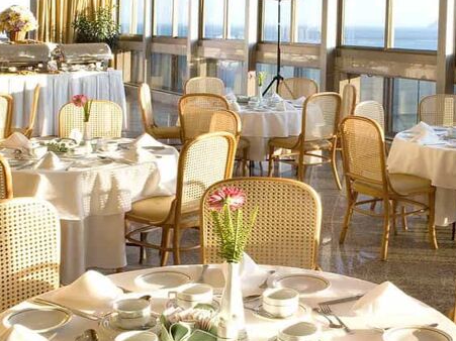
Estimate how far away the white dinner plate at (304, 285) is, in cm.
268.9
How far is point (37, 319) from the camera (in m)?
2.32
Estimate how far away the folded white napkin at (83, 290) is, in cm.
250.1
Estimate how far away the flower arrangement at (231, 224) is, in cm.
219.1
